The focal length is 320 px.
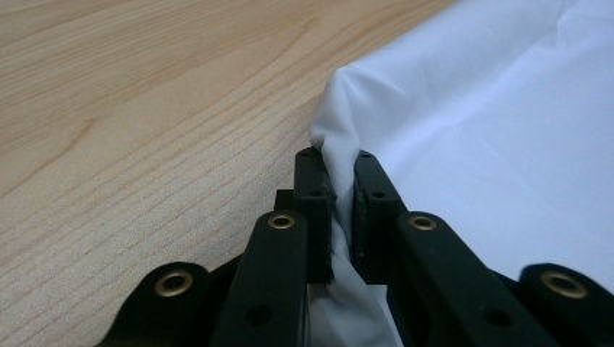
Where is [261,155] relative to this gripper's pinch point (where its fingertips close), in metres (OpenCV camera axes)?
(-0.027, -0.014, 0.005)

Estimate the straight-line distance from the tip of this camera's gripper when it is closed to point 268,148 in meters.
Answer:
0.03

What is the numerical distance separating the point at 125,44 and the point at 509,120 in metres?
0.17

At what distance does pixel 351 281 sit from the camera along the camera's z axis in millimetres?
77

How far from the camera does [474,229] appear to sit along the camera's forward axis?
10.0 cm

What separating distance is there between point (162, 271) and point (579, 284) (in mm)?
79

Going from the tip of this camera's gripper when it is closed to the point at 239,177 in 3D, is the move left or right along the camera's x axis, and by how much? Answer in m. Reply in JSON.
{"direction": "left", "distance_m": 0.034}

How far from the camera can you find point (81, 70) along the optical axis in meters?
0.12

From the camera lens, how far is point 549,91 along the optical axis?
150 millimetres

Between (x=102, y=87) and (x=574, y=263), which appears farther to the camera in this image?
(x=102, y=87)

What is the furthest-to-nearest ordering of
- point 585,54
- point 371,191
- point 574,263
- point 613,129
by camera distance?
point 585,54
point 613,129
point 574,263
point 371,191

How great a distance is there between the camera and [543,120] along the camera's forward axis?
137 mm

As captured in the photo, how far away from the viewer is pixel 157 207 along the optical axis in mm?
102

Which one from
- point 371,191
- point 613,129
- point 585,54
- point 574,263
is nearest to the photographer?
point 371,191

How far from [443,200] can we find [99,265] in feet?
0.35

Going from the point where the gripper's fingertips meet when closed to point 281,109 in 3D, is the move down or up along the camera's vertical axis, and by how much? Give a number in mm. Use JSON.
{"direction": "up", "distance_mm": 34}

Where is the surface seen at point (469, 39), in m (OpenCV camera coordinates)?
(0.063, -0.052, 0.120)

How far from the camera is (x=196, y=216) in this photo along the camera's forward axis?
103 millimetres

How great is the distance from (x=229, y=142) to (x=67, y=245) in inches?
2.34

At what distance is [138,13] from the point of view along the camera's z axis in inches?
5.72

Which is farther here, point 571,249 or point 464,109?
point 464,109

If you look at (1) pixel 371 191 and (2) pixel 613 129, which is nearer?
(1) pixel 371 191

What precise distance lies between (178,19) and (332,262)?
13.5 centimetres

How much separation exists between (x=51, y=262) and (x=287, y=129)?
0.09 m

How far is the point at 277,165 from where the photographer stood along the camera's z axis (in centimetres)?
11.7

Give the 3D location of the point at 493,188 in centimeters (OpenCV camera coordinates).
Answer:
(6.5, 0.5, 10.9)

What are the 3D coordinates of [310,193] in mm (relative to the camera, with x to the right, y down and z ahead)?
(1, 5, 78)
